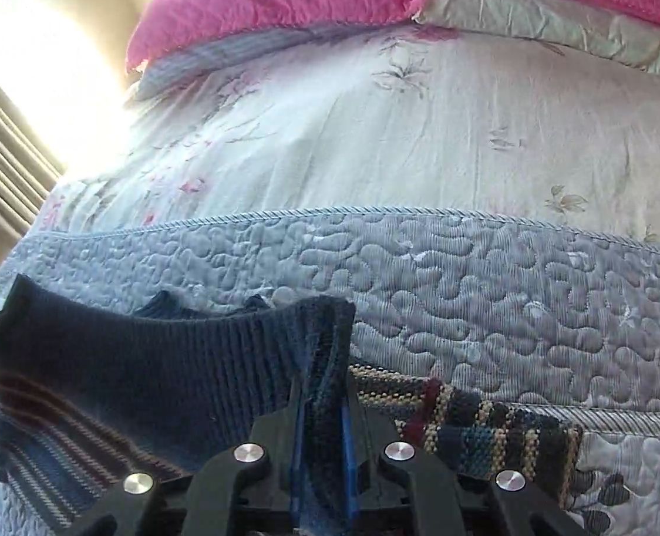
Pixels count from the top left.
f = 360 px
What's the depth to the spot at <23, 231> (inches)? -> 36.0
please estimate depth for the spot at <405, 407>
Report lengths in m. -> 0.212
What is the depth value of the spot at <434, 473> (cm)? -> 6.7
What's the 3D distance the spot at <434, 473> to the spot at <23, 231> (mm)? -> 1394
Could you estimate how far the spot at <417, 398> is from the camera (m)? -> 0.214
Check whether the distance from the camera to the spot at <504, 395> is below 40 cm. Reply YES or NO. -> YES.
